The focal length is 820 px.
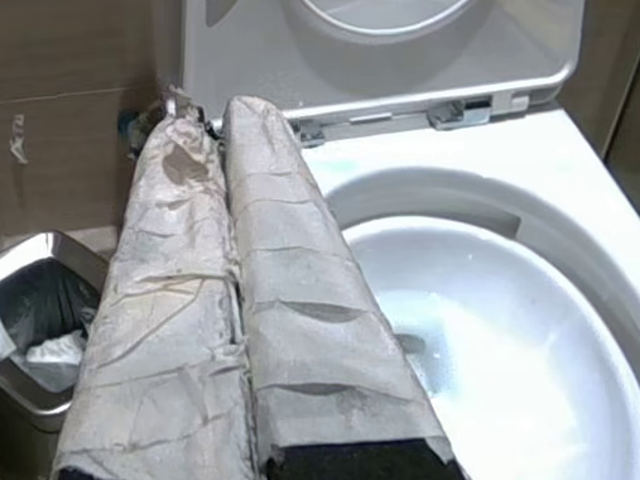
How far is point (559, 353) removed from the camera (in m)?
0.83

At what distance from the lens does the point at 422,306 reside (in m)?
0.92

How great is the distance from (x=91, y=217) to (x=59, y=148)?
157mm

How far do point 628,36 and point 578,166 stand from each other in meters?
0.52

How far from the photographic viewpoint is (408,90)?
2.791 ft

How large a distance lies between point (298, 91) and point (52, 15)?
1.453 ft

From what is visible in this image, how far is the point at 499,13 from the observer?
829mm

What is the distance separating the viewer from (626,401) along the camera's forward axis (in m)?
0.76

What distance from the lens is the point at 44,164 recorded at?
48.29 inches

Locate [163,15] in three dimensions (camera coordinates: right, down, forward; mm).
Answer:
(-158, -226, 802)

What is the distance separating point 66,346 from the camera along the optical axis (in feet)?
3.13

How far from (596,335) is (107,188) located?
2.545 feet

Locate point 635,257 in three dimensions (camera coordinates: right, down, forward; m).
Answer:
(0.264, 0.012, 0.784)

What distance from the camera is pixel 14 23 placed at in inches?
41.08

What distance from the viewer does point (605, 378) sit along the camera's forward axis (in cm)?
78.2

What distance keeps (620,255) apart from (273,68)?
0.35m

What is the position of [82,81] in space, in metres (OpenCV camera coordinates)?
(-0.344, -0.229, 1.139)
